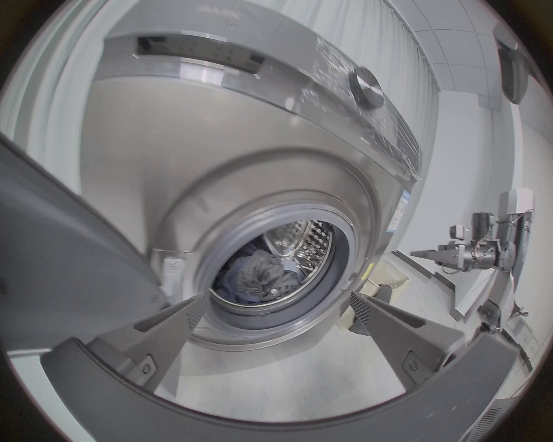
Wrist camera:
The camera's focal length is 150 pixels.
Estimate depth: the drum at x=253, y=275.
A: 422 millimeters B: 870 millimeters
Answer: A
Compute the depth of point x=364, y=222 in camera coordinates.
A: 143 millimeters B: 41 millimeters C: 266 millimeters D: 77 millimeters
Answer: C
Judging from the image, how far is the drum at x=253, y=275 from point x=221, y=247?
A: 109 millimeters B: 286 millimeters C: 176 millimeters
Answer: B
i need the depth for point x=202, y=278
A: 175 millimeters B: 381 millimeters
Answer: A
